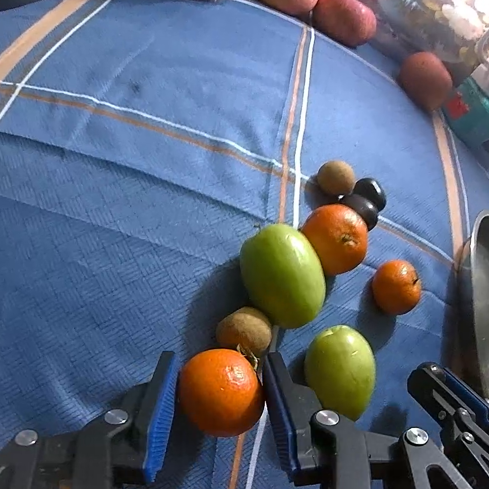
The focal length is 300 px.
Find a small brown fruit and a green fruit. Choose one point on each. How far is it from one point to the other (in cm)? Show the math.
Small brown fruit: pixel (243, 331), depth ≈ 13.2 cm
Green fruit: pixel (339, 371), depth ≈ 13.3 cm
Offset in the image plane ≈ 5.2 cm
Depth offset = 13.3 - 13.2 = 0.1 cm
Distance = sqrt(offset in the image plane^2 + depth offset^2) = sqrt(5.2^2 + 0.1^2) = 5.2 cm
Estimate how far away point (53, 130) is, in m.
0.144
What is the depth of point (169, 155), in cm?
16.2
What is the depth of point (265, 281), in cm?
13.3
